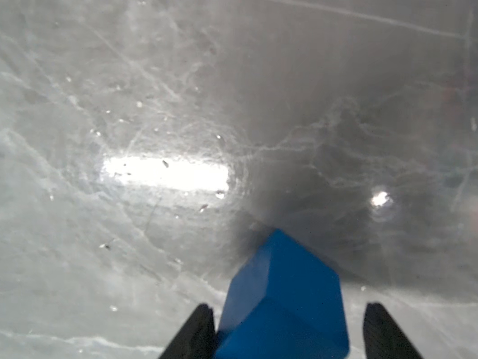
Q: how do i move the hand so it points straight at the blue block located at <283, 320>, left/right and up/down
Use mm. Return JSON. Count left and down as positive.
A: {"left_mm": 2, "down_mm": -13}
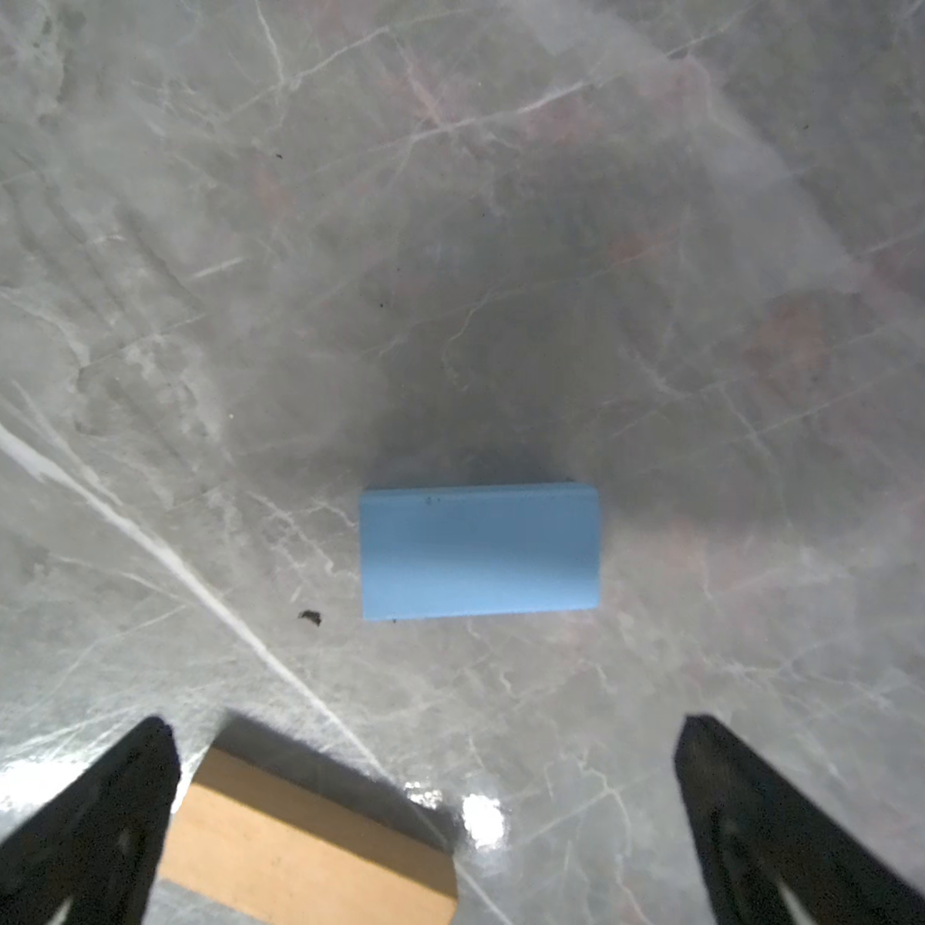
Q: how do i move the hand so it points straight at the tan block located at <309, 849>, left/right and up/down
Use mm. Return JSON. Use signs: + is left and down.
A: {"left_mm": 28, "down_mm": 56}
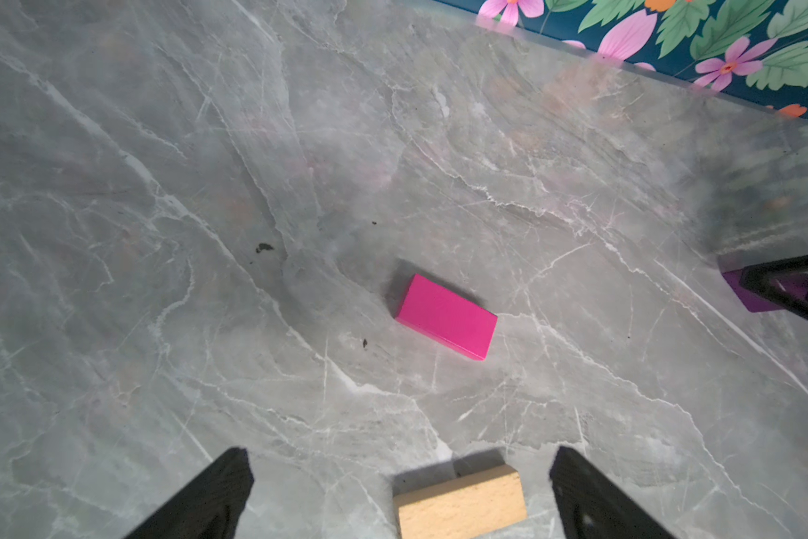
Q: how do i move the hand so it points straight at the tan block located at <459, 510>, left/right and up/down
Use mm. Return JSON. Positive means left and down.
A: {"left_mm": -28, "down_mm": 98}
